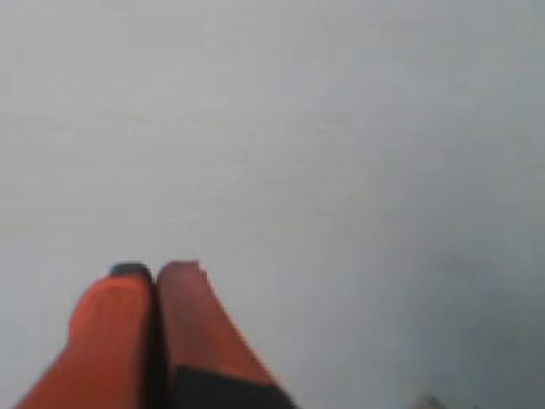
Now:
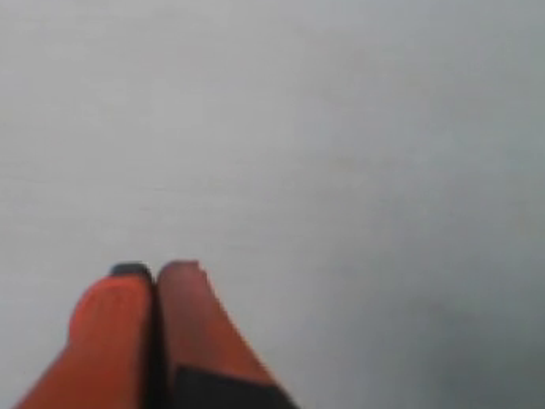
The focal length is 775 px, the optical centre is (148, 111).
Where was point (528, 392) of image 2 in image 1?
[533, 339]
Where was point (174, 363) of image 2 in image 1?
on the gripper
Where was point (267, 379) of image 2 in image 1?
on the gripper
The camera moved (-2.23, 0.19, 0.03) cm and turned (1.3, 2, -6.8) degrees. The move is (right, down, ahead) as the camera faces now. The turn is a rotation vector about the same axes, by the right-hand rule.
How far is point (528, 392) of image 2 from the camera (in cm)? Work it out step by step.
In image 1: (533, 339)
Lens distortion: too large to triangulate
Depth by eye ≈ 31.6 cm
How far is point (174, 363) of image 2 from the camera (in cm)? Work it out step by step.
In image 1: it moves with the camera, so can't triangulate
Depth by eye ≈ 8.8 cm
